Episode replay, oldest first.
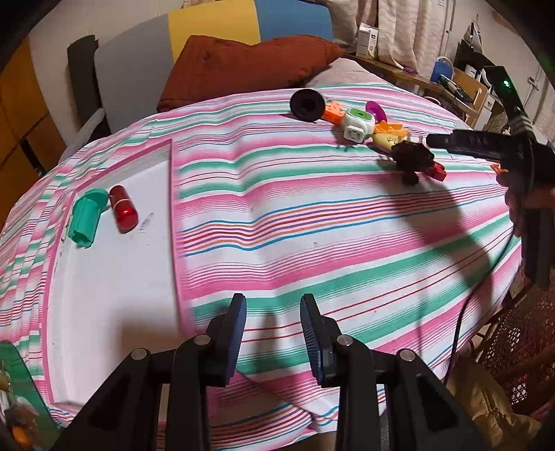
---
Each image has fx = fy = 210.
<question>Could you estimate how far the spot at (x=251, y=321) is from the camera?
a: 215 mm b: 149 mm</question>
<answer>b</answer>
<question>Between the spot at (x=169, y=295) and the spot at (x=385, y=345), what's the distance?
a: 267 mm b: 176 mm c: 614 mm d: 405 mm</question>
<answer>b</answer>
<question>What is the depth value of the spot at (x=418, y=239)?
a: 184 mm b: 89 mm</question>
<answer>a</answer>
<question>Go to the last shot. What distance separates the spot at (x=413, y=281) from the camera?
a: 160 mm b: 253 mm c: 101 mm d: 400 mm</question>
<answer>a</answer>
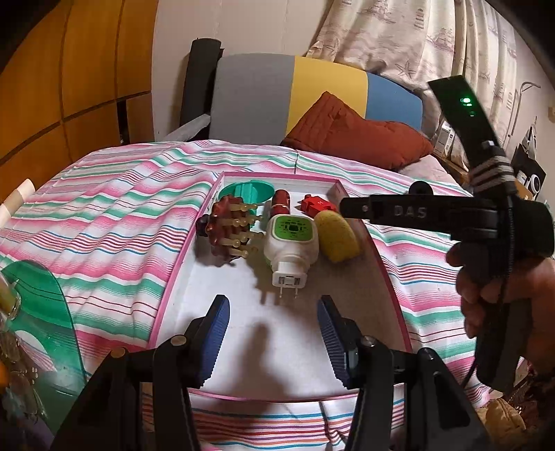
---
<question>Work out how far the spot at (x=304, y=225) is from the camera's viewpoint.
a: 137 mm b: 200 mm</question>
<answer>b</answer>
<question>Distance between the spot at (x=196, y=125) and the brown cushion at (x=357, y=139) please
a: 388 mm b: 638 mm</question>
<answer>b</answer>
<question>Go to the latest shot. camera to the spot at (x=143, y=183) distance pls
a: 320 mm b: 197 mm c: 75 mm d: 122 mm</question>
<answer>a</answer>
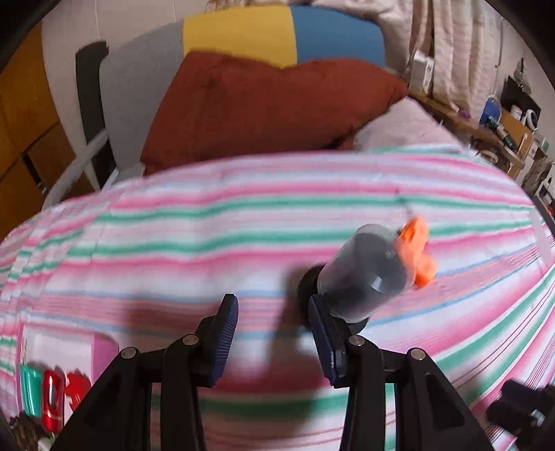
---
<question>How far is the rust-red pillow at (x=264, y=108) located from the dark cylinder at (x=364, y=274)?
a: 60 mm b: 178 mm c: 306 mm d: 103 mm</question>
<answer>c</answer>
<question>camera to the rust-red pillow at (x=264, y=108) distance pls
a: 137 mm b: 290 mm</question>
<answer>b</answer>
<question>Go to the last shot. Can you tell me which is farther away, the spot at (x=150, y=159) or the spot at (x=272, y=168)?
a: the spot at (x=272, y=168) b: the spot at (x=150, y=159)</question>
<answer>b</answer>
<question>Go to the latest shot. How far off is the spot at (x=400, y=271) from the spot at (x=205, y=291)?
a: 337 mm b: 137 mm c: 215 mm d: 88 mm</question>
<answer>b</answer>
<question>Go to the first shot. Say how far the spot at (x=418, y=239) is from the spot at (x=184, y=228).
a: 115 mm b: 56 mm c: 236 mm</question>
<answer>c</answer>
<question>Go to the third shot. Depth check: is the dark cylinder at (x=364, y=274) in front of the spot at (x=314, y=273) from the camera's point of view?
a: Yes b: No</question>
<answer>a</answer>
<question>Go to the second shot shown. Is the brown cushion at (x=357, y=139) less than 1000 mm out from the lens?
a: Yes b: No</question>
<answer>a</answer>
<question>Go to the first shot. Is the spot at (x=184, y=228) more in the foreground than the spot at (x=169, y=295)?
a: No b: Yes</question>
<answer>a</answer>
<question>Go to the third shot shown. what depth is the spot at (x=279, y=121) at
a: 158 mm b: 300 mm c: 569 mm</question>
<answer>b</answer>
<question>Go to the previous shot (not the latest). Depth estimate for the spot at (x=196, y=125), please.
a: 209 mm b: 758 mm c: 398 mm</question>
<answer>b</answer>
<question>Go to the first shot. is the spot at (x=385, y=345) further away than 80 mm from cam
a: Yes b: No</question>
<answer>a</answer>
